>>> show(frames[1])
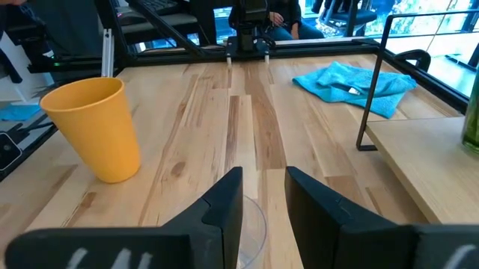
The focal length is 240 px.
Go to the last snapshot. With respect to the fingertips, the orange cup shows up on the left side of the frame.
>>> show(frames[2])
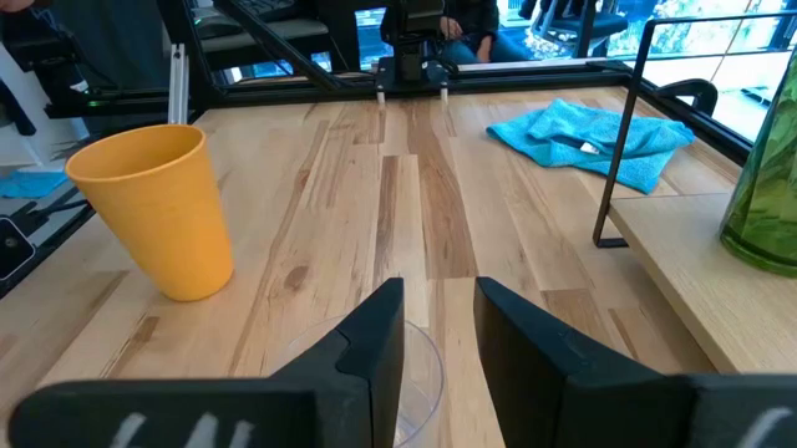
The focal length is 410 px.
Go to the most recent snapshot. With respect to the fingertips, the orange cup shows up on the left side of the frame.
